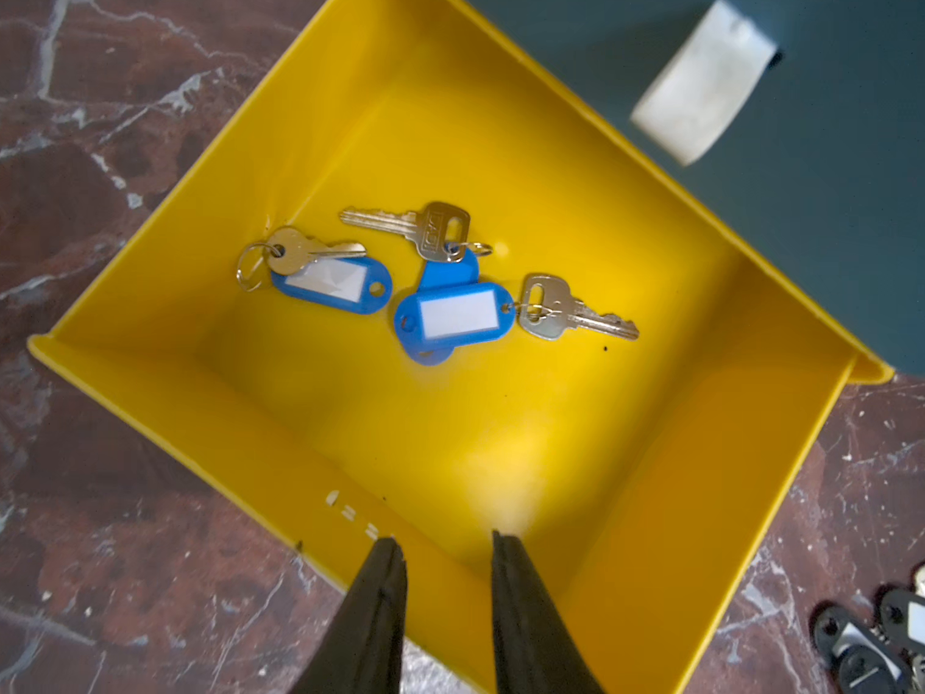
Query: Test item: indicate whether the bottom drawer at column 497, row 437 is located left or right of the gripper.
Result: right
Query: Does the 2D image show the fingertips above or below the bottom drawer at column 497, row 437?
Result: below
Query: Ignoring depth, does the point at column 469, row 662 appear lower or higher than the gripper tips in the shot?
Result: lower
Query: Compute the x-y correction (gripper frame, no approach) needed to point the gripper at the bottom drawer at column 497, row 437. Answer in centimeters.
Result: right by 2.1; down by 2.6
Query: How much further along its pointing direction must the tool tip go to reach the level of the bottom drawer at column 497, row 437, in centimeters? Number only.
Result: 6.9
